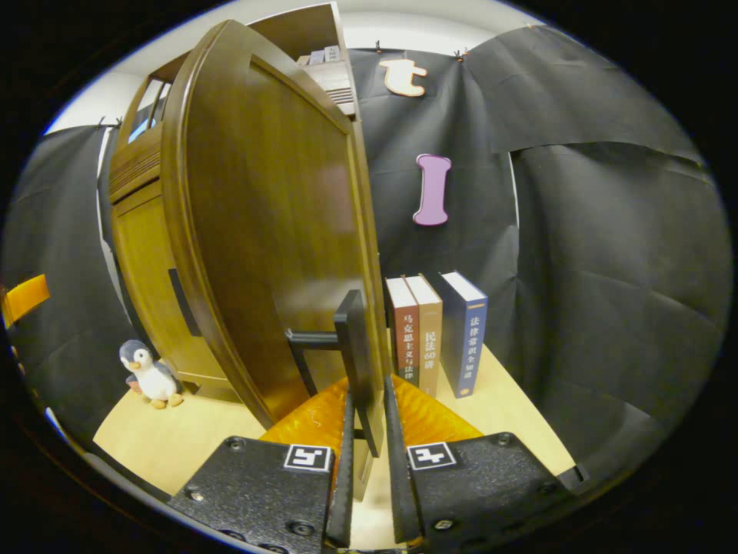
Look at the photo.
proximity winner the surface at [232, 372] vs the surface at [445, 220]: surface at [232, 372]
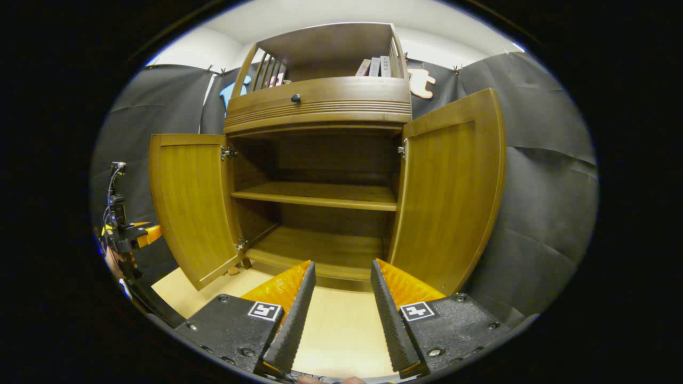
proximity winner the surface at [409, 170] vs the surface at [228, 144]: surface at [409, 170]
